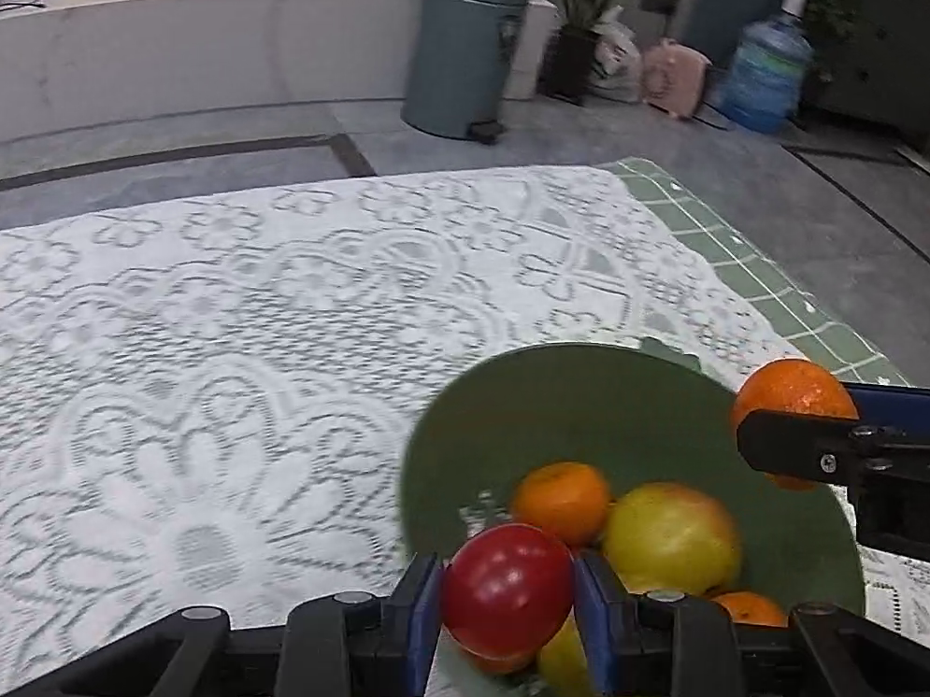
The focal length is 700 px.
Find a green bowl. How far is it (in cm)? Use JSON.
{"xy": [644, 417], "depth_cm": 34.7}
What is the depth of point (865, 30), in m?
2.276
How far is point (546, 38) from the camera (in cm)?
180.4
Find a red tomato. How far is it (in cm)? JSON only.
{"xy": [509, 586], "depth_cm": 14.6}
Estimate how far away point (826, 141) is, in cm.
254.1
